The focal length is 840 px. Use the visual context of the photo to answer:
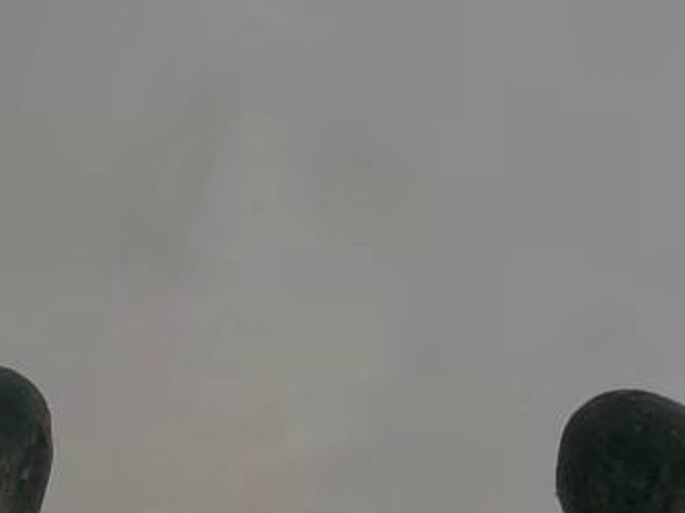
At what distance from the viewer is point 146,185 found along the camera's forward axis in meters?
0.172

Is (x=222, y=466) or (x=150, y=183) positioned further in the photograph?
(x=222, y=466)

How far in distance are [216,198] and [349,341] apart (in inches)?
2.14

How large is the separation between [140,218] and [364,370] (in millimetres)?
73

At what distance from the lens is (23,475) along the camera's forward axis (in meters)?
0.088

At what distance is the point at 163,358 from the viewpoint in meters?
0.199

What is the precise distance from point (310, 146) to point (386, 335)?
0.058 m

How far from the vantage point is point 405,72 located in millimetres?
169

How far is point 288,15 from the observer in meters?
0.157

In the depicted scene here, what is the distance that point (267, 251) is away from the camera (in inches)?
7.42

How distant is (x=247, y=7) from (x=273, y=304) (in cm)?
7.1

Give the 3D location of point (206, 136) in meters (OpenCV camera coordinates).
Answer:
(-0.028, -0.024, 0.168)

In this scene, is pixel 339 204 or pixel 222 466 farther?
pixel 222 466

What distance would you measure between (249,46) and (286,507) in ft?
0.459

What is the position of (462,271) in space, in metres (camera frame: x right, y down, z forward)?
(0.028, 0.004, 0.202)

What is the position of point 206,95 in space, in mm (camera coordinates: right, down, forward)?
(-27, -31, 163)

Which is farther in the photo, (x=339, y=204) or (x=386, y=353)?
(x=386, y=353)

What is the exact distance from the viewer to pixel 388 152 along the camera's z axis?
17.9 centimetres

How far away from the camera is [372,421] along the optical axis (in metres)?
0.226

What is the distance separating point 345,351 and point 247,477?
0.051 meters

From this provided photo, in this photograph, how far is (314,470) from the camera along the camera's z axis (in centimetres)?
23.3
